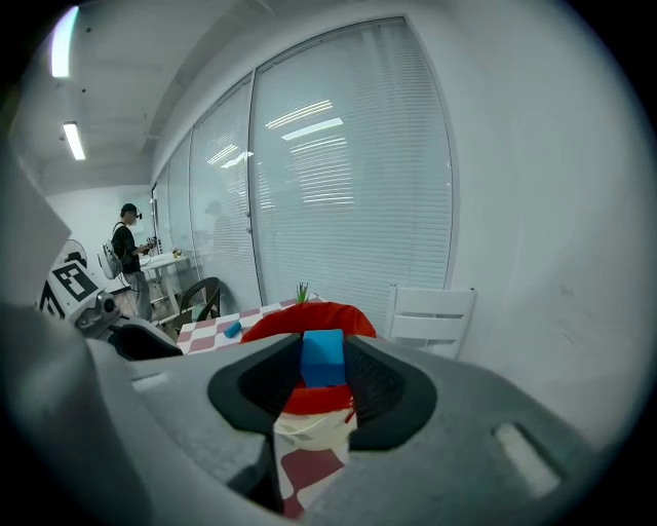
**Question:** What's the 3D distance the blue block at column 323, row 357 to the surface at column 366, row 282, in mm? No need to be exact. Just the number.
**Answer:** 657

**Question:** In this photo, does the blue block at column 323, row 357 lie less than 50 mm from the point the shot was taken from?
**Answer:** No.

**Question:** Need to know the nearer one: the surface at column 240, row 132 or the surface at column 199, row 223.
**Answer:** surface at column 240, row 132

